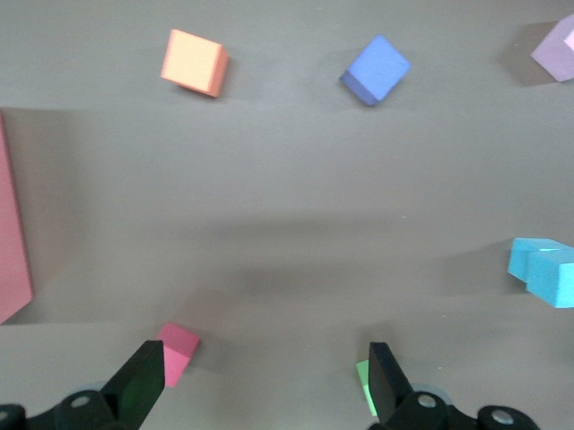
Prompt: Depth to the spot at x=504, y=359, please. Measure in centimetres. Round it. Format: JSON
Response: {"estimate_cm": 60}

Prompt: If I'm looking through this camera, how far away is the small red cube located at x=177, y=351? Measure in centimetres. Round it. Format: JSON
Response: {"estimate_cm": 52}

